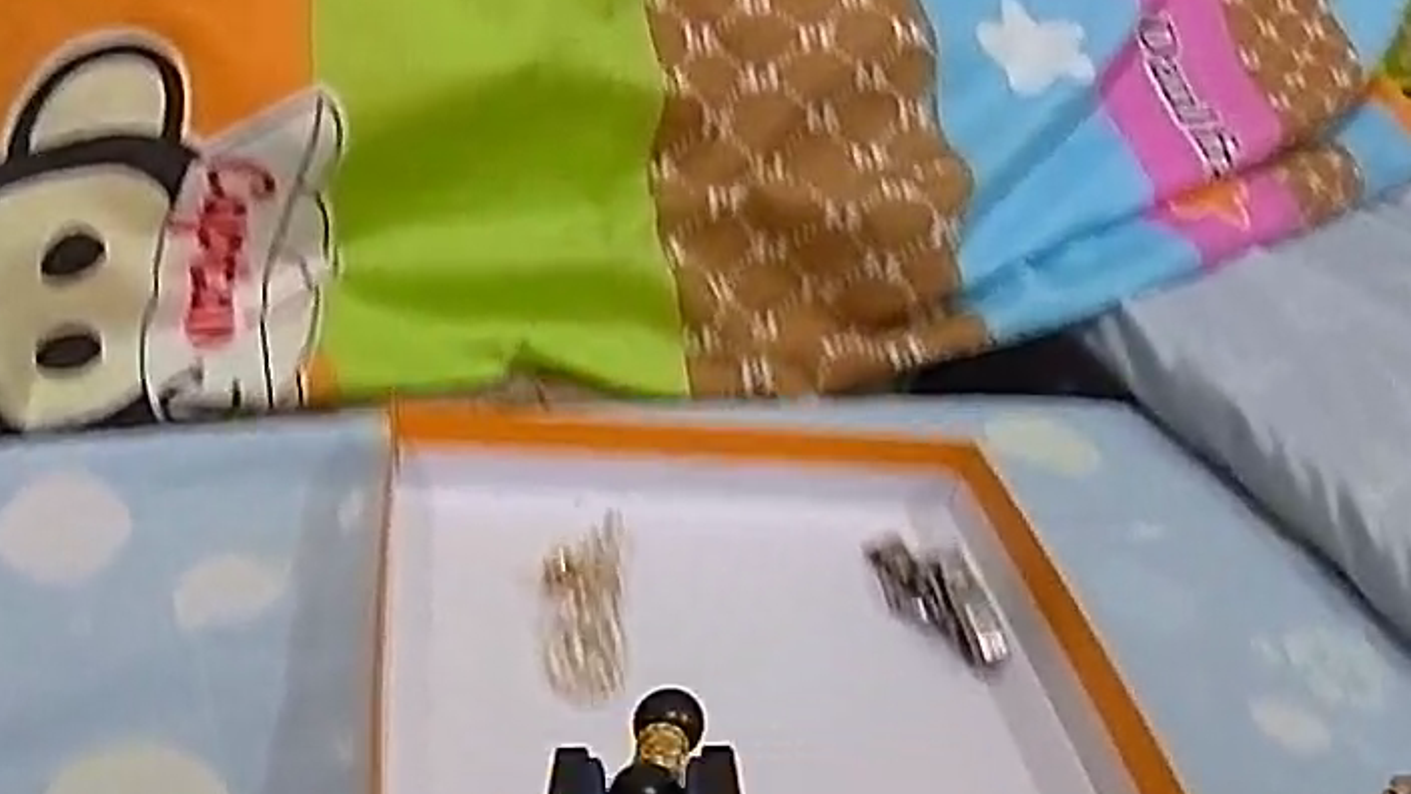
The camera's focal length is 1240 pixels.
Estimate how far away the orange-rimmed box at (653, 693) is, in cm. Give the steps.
Actual size ≈ 21.8 cm
Opposite edges: (377, 682), (1140, 713)
Apparent size = √((1140 − 377)² + (713 − 682)²) = 764 px
Distance = focal length × actual size ÷ apparent size = 1240 × 21.8 ÷ 764 = 35.4 cm
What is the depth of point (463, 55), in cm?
45.7
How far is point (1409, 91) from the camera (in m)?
0.874
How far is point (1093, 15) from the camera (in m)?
0.581
